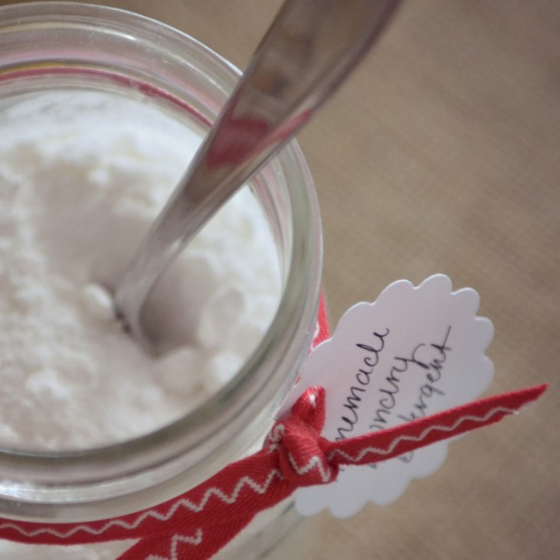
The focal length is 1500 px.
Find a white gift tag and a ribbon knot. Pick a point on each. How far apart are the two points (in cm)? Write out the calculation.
White gift tag: at (394, 381), depth: about 26.8 cm
Ribbon knot: at (305, 443), depth: about 25.4 cm
Gap across the image: about 2.0 cm
Depth gap = 26.8 - 25.4 = 1.4 cm
Distance = sqrt(gap across the image^2 + depth gap^2) = sqrt(2.0^2 + 1.4^2) = 2.4 cm
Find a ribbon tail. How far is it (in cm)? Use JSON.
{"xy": [430, 428], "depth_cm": 25.8}
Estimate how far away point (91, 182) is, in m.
0.280
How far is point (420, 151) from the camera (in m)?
0.361
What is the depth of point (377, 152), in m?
0.360
